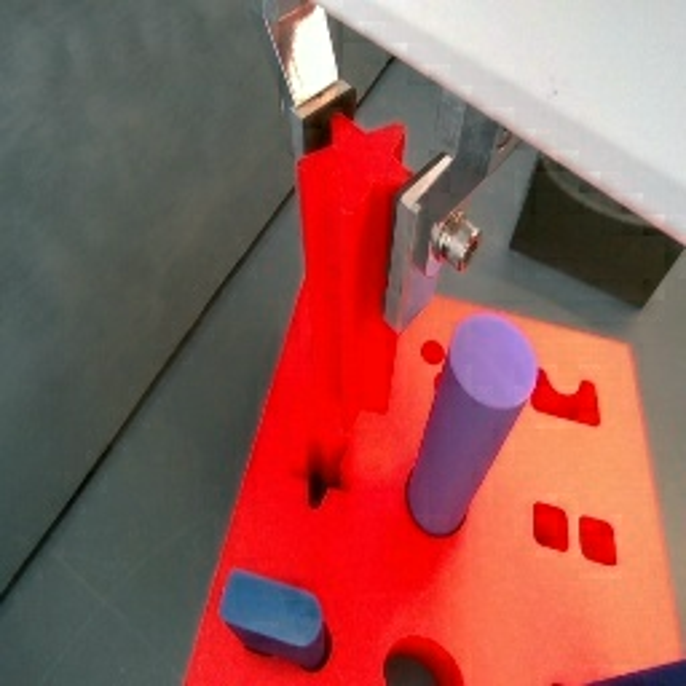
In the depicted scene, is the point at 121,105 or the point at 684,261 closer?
the point at 121,105

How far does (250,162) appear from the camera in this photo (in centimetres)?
38.9

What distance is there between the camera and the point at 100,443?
11.46 inches

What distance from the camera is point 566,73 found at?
0.204 feet

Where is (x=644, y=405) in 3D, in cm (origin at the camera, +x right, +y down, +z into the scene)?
(23.8, 3.5, 31.9)

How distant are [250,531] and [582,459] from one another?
0.637ft

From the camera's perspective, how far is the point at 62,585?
0.258 m

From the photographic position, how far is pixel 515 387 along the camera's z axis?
0.490 ft

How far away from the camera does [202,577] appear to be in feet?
0.858

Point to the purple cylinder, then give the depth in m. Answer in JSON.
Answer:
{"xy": [467, 424], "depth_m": 0.156}

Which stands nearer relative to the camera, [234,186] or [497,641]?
[497,641]

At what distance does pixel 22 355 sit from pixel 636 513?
1.227 ft

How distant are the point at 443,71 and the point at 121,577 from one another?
11.08 inches

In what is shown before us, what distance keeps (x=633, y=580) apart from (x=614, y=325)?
0.638 ft

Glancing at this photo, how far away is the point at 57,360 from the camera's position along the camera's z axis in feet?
0.910

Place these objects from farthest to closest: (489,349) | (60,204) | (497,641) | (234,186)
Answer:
(234,186)
(60,204)
(497,641)
(489,349)

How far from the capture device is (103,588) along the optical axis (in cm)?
25.8

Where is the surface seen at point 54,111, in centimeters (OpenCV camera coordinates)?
(-19.2, -12.1, 28.5)
